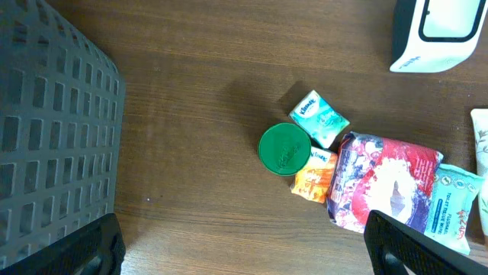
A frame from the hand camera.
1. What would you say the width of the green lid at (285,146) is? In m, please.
0.065 m
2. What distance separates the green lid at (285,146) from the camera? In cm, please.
31.0 cm
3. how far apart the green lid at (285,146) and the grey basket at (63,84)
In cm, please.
24.8 cm
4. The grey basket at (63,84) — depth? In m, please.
0.242 m
